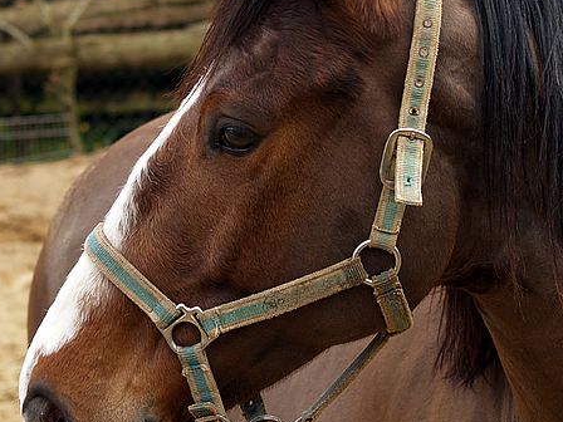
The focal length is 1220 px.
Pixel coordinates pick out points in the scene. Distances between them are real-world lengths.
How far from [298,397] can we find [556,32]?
101cm

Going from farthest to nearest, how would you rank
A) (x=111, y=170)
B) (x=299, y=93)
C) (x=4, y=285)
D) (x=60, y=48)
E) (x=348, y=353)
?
(x=60, y=48) → (x=4, y=285) → (x=111, y=170) → (x=348, y=353) → (x=299, y=93)

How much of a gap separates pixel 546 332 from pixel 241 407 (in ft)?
1.58

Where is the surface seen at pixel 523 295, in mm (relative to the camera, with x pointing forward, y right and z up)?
(1876, 363, -127)

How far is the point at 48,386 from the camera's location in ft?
5.85

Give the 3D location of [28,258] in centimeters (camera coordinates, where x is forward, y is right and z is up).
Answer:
(609, -128, -24)

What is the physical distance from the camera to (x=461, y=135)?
1808 millimetres

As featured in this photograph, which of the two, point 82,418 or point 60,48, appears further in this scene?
point 60,48

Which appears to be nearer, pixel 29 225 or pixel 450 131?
pixel 450 131

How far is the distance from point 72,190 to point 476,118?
163cm

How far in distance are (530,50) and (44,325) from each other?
84cm

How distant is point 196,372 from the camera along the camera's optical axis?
1.80 m

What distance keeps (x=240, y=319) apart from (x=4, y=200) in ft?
16.7

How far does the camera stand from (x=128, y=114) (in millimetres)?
8182

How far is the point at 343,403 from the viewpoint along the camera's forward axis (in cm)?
244

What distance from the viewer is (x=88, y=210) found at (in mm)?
2966

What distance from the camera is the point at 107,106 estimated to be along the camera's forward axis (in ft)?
26.6

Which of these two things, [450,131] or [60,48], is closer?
[450,131]

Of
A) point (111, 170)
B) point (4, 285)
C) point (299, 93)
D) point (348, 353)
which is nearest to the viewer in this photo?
point (299, 93)

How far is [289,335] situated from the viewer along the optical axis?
1831mm

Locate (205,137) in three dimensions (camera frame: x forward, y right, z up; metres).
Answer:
(1.78, -0.11, 0.11)

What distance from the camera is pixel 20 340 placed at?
5212 millimetres

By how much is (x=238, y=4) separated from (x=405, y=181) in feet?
1.21
